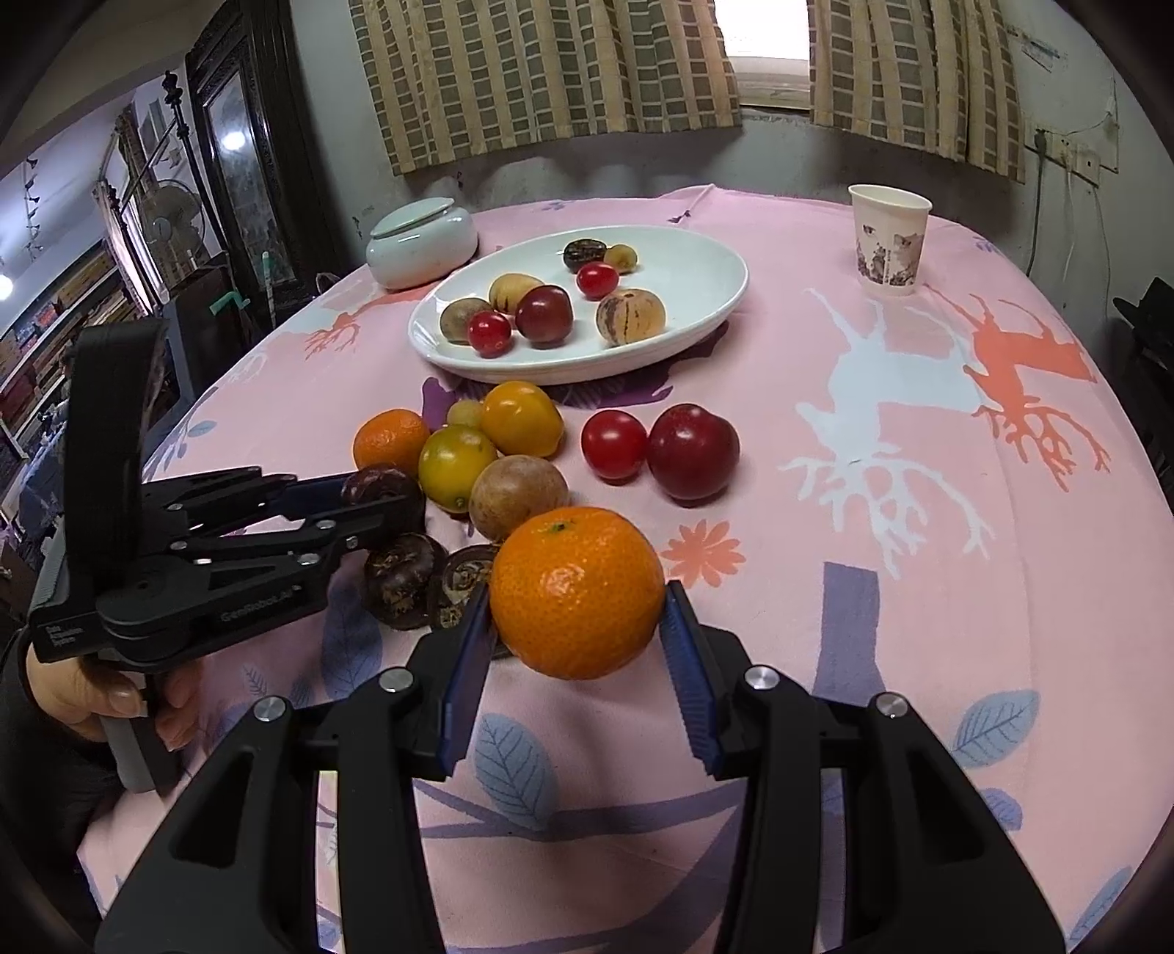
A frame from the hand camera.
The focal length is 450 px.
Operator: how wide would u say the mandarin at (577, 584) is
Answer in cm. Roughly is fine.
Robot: about 4 cm
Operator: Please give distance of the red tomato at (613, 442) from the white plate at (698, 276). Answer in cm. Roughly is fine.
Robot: about 21 cm
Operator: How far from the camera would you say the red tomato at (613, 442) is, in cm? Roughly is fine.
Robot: about 20 cm
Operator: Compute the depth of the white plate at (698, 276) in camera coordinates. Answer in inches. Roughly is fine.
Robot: about 13 in
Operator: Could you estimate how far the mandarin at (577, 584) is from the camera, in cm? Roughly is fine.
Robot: about 10 cm
